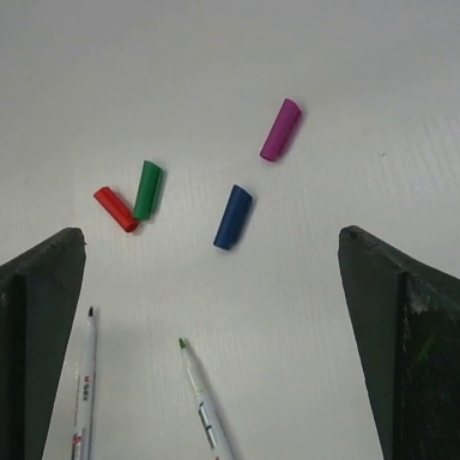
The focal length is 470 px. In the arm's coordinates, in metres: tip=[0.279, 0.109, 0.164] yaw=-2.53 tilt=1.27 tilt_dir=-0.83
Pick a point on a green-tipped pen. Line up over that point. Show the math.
Green-tipped pen: at (206, 403)
Where the gripper would land: (310, 293)
Gap right in the picture ≈ -0.065 m
Gap up in the picture ≈ -0.061 m
Picture right, in the arm's axes = (cos(yaw), sin(yaw)) = (cos(-2.53), sin(-2.53)) = (-0.819, -0.574)
Picture up, in the arm's axes = (-sin(yaw), cos(yaw)) = (0.574, -0.819)
Move = gap right × picture right + gap up × picture up = -0.065 × (-0.819, -0.574) + (-0.061) × (0.574, -0.819) = (0.018, 0.087) m
Target = tip + move = (0.279, 0.109) + (0.018, 0.087) = (0.297, 0.196) m
Length of the move = √(0.018² + 0.087²) = 0.089 m
Lined up already (within 0.02 m)? 0.089 ≥ 0.02, so no
